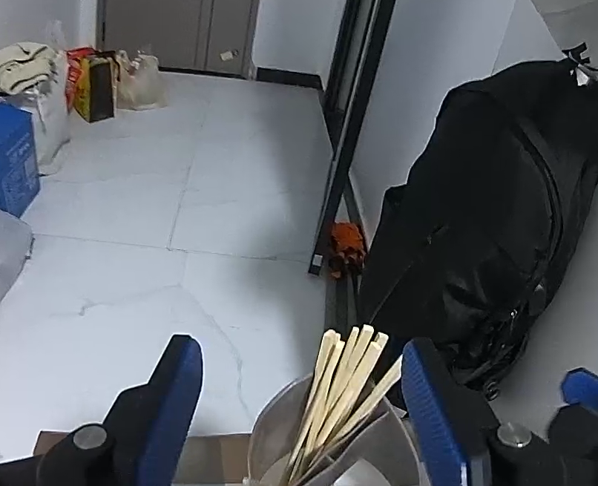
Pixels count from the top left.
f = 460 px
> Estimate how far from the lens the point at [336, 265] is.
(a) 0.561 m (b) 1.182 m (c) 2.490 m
b
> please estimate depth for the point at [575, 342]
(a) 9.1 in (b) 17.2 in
b
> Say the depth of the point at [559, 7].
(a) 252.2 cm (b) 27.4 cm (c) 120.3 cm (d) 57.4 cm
b
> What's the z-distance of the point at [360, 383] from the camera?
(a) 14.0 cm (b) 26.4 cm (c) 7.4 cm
b
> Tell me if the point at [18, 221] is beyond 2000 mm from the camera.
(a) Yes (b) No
b
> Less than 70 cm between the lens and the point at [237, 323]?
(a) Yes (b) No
b
